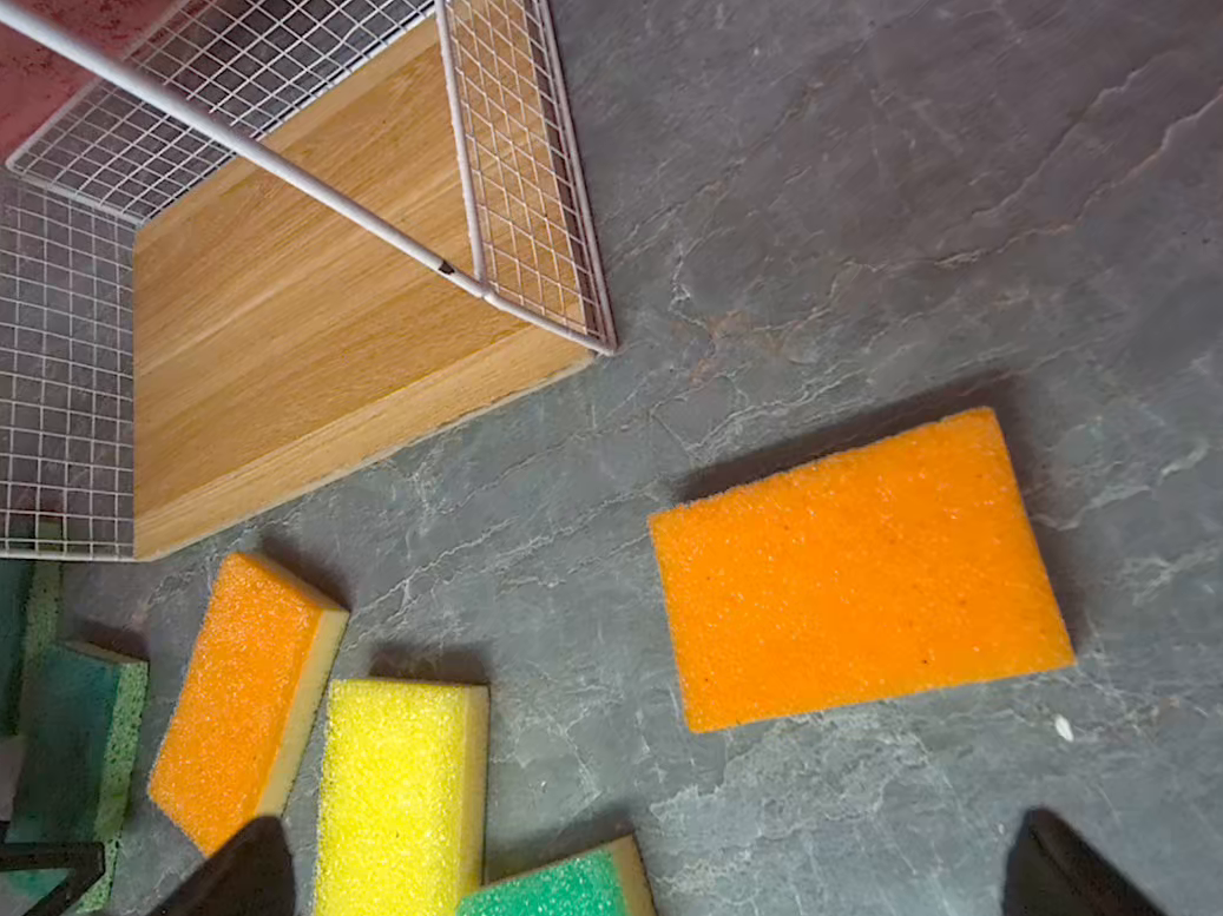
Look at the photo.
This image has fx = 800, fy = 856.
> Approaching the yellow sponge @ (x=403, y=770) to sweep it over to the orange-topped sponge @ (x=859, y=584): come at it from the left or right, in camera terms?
Left.
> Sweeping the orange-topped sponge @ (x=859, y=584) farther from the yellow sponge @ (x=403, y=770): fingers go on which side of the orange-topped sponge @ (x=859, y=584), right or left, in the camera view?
Left.
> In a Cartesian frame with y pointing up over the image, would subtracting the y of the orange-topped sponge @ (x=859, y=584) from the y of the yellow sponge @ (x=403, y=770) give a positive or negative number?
Negative.
